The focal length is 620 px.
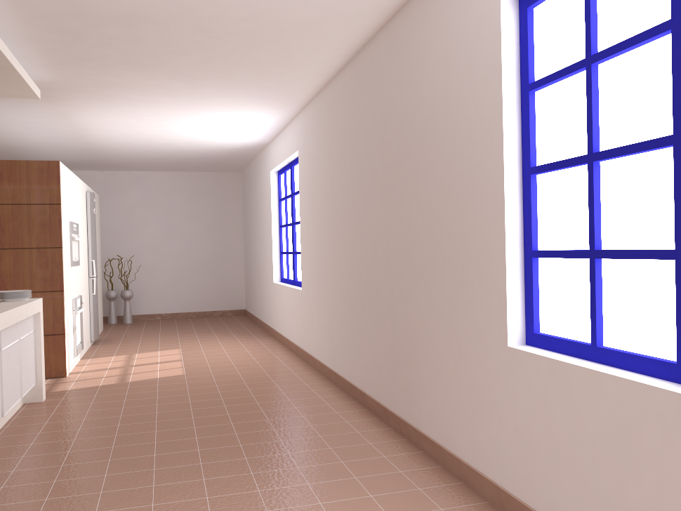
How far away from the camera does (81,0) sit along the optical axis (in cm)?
337

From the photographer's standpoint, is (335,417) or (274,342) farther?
(274,342)

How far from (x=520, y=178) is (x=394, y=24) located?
5.24 feet

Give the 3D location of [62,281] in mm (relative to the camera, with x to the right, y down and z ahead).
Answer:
(-2566, 243, 5770)

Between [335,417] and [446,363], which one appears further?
[335,417]

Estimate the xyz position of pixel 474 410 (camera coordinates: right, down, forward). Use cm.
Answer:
(62, 71, 285)

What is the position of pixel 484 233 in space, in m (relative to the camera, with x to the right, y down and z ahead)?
(0.63, -0.10, 2.73)

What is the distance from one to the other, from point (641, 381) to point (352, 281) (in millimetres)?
2921

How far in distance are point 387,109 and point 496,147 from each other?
137cm

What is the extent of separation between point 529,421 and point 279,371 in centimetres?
363

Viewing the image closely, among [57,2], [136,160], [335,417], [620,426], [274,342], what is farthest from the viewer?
[136,160]

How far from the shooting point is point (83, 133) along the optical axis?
704 centimetres

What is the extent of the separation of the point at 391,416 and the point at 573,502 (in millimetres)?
1801

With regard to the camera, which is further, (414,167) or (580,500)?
(414,167)

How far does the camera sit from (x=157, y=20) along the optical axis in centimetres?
367

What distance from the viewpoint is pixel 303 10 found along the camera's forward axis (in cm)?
358

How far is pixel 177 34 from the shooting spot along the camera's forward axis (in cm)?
392

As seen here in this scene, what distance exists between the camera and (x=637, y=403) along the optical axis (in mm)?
1855

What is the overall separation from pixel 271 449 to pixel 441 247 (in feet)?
4.93

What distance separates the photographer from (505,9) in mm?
2549

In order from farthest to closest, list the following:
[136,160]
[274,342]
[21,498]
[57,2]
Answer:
[136,160] > [274,342] > [57,2] > [21,498]

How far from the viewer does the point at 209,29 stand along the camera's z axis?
12.6 feet

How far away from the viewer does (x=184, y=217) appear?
34.9 feet
